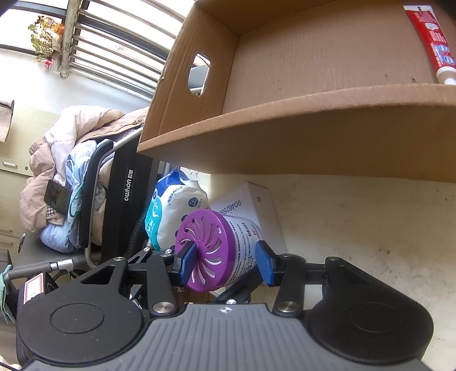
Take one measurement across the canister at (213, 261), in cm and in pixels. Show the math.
True size ≈ 4.8 cm
Endpoints: (207, 291), (224, 215)
Size in the image = √((224 − 207)² + (291 − 215)²) = 78 px
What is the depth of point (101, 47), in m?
0.81
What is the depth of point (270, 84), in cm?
24.6
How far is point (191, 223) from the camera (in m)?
0.14
